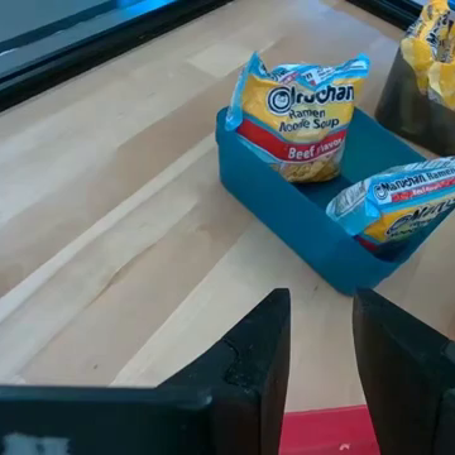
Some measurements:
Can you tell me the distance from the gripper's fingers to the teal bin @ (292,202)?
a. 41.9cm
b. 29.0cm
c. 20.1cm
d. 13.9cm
c
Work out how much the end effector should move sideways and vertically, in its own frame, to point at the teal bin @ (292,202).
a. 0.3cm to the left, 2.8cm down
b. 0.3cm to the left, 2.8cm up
a
